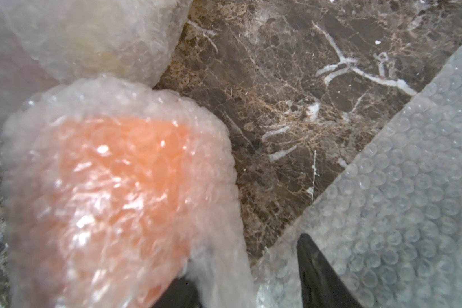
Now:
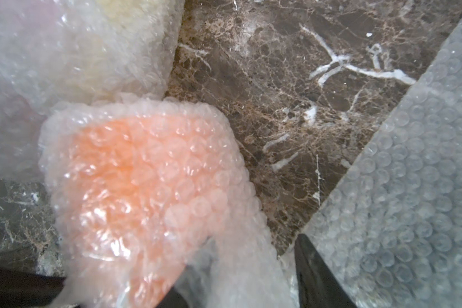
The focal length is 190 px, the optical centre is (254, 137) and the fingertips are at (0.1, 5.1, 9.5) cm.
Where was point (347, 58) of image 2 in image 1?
[355, 61]
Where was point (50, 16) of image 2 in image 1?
out of view
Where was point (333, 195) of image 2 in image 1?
[329, 190]
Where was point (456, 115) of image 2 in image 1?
[452, 129]
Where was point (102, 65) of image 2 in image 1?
[109, 20]
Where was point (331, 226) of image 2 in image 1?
[323, 222]
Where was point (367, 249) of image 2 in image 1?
[355, 249]
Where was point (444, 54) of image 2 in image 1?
[448, 70]
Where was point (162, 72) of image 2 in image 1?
[169, 43]
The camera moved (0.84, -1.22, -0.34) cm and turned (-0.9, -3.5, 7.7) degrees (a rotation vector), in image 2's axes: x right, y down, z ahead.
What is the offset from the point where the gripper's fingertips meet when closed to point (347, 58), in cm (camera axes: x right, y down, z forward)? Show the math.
In image 1: (355, 61)
Lens distortion: small
Without the rotation = (355, 61) rotated by (0.9, 3.5, -7.7) degrees = (359, 41)
Disparity in y = 41 - 58 = -17 px
Pixels from centre = 41 - 137 = -96 px
Depth = (focal length * move down - pixels from centre * move ahead) / disparity = (190 * (-1.22) - (-96) * (-0.34)) / (-17) = (-231.8 - 32.64) / (-17) = -264.44 / (-17) = 15.6 cm
Right of the camera ~ 7.6 cm
Down from the camera ~ -6.1 cm
Offset = (right, down, depth) - fingertips = (7.6, -6.1, 15.6) - (0.1, 5.1, 9.5) = (7.5, -11.2, 6.1) cm
Would the fingertips close on that exact spot? no
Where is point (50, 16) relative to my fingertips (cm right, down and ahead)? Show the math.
In image 1: out of view, so can't triangulate
Depth ~ 9.5 cm
Right of the camera ~ -10.3 cm
Down from the camera ~ -5.7 cm
Offset = (right, down, depth) - fingertips = (-10.3, -5.7, 9.5) - (0.1, 5.1, 9.5) = (-10.4, -10.8, 0.0) cm
Would the fingertips close on that exact spot? no
